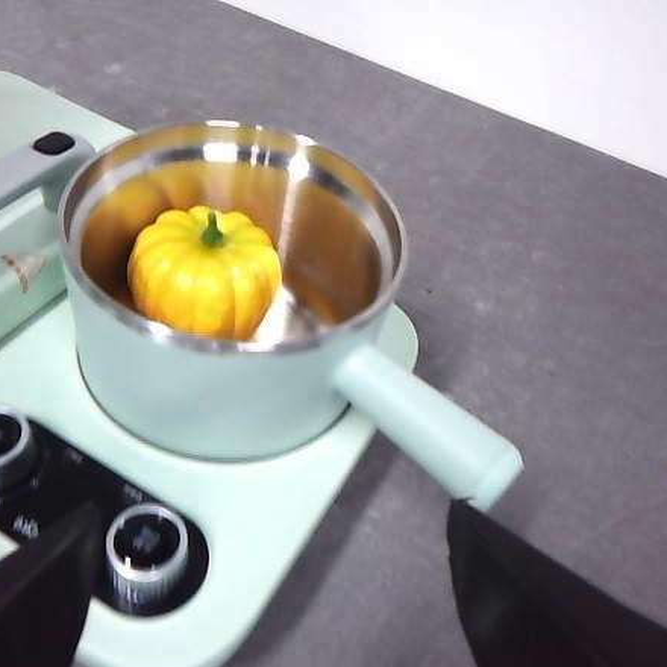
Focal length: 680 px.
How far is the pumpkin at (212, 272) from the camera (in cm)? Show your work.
Actual size ≈ 7.9 cm
Endpoints: (129, 259), (281, 284)
Size in pixels = √((281 - 129)² + (284 - 259)²) = 154 px
Depth = focal length · actual size / size in pixels = 680 · 7.9 / 154 = 34.9 cm
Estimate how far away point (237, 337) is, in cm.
36.0
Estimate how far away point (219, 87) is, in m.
0.66
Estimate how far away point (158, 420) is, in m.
0.31
